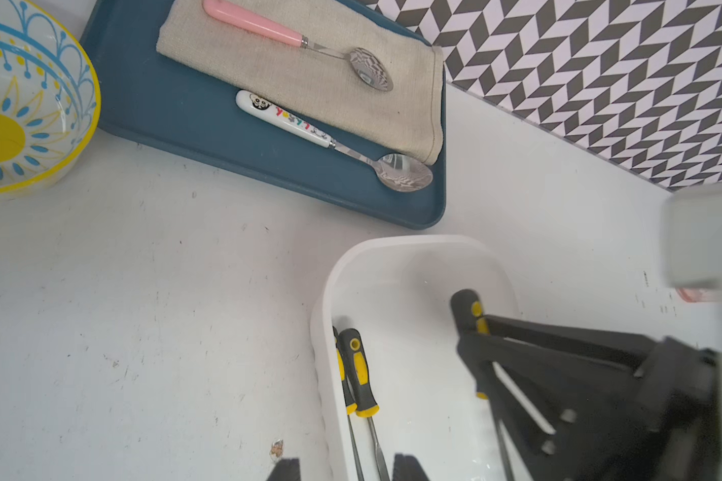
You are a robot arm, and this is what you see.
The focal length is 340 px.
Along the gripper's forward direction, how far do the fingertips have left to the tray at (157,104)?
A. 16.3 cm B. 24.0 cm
B.
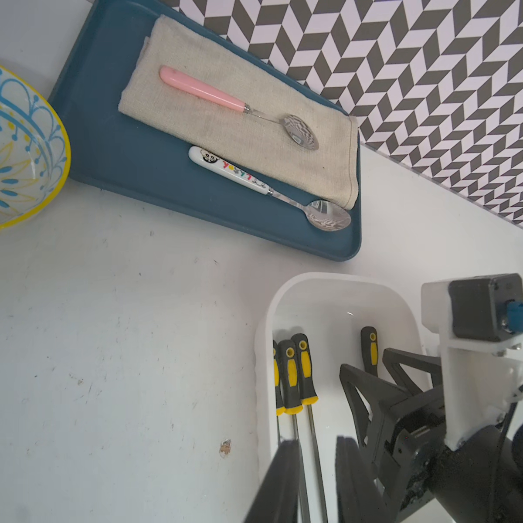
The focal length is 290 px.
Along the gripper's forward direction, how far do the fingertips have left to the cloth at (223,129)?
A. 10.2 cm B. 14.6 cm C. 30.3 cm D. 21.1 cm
C.
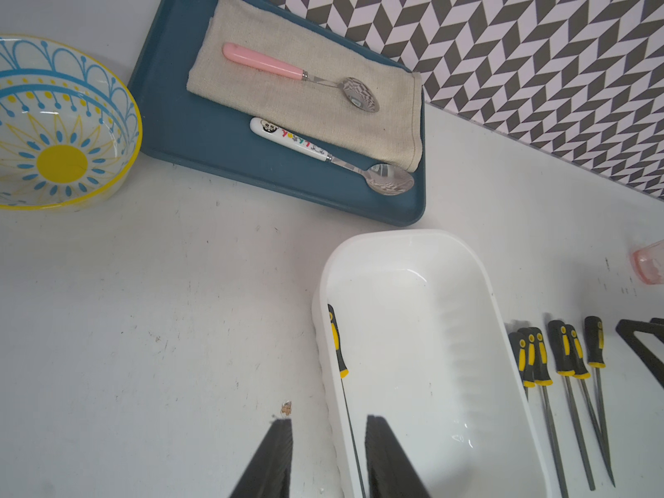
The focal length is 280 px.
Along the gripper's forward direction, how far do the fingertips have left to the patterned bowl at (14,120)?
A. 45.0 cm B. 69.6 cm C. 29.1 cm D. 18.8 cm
D.
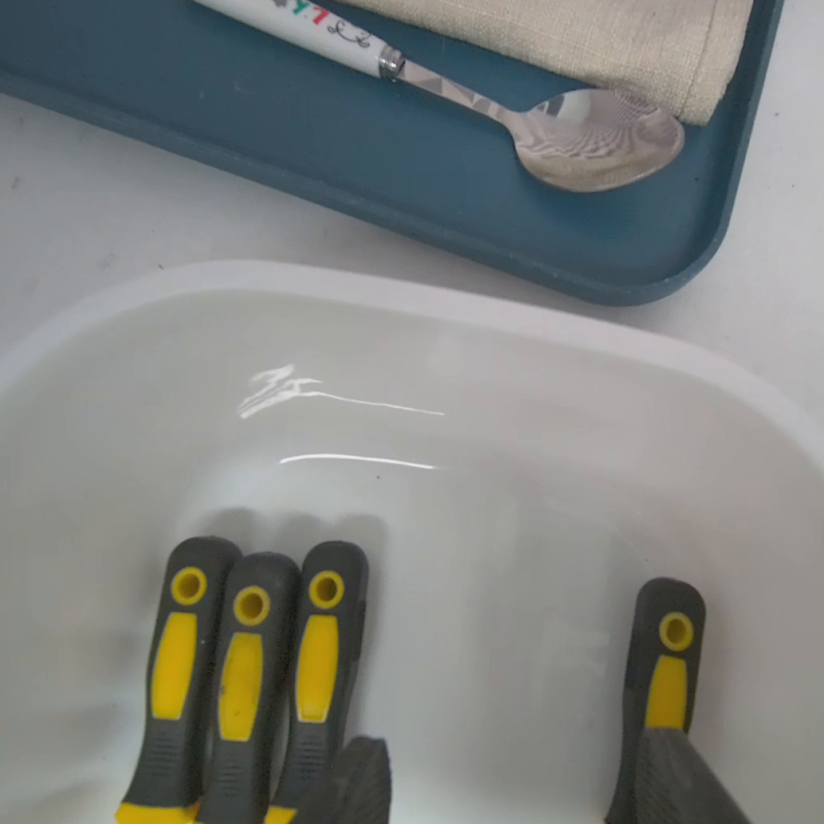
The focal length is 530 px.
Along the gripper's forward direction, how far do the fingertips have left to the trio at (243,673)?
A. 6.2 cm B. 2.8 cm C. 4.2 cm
B.
